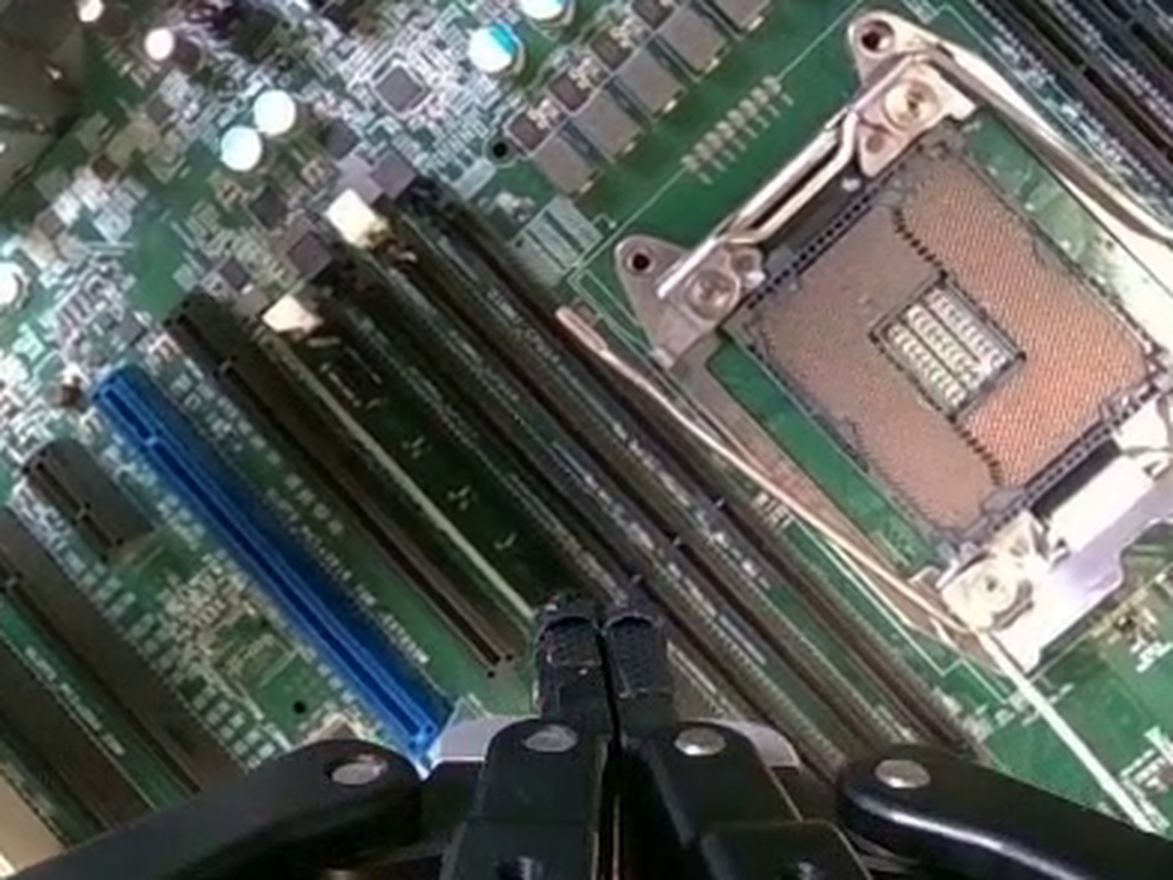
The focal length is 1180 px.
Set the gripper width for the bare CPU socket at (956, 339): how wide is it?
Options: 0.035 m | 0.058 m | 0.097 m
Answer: 0.058 m
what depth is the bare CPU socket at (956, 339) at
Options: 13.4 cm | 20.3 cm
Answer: 20.3 cm
